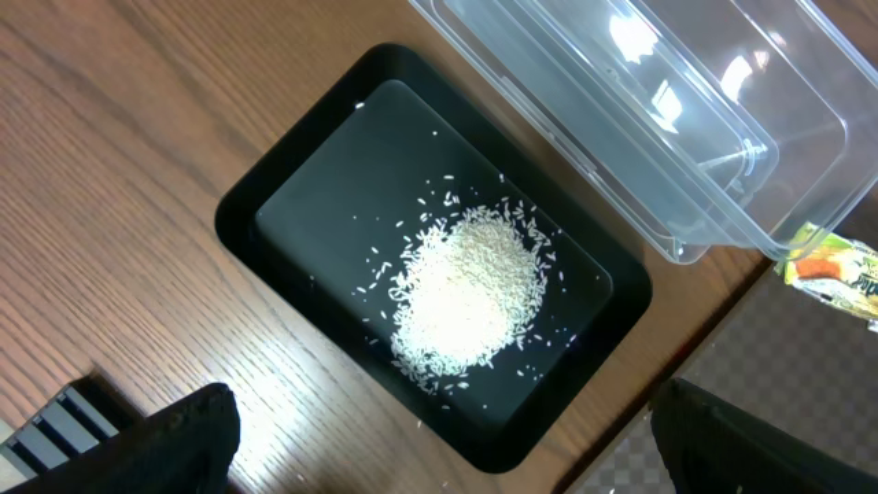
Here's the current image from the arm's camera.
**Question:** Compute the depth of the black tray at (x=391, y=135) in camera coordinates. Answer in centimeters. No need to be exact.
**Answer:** 35 cm.

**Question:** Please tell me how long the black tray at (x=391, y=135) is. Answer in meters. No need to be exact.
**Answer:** 0.29 m.

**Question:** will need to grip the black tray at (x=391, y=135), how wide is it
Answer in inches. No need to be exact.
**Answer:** 8 in.

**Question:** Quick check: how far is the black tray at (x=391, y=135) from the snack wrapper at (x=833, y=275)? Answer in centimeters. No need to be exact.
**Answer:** 38 cm.

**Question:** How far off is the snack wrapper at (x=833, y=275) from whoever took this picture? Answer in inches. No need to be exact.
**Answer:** 14 in.

